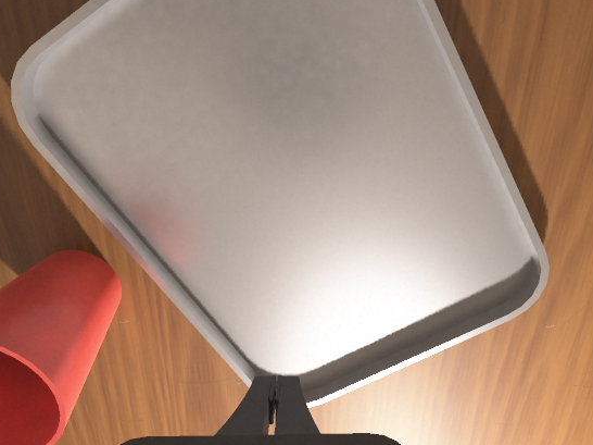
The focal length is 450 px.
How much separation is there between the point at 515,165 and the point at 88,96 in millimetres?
265

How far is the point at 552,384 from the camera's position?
35.7 cm

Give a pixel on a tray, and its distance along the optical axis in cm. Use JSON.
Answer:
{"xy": [288, 161], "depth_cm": 28.2}

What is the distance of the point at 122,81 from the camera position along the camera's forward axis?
0.868 feet

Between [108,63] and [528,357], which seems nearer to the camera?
[108,63]

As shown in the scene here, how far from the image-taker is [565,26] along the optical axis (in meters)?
0.246

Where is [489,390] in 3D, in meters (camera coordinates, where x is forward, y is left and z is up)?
(0.361, -0.158, -0.137)

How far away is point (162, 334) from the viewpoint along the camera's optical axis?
347 millimetres

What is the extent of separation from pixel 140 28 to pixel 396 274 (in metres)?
0.223

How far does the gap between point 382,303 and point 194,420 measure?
19.4 centimetres

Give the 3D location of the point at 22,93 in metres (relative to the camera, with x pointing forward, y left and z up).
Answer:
(0.259, 0.155, 0.073)

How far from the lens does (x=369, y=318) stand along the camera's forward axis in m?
0.331

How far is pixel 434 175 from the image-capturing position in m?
0.282

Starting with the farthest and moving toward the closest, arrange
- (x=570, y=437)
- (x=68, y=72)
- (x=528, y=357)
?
1. (x=570, y=437)
2. (x=528, y=357)
3. (x=68, y=72)

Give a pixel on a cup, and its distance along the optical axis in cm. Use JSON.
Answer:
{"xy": [43, 336], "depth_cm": 23.7}

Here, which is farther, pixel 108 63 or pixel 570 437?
pixel 570 437

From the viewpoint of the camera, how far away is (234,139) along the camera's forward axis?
277mm

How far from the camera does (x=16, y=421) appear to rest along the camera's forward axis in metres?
0.267

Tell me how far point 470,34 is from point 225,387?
311mm
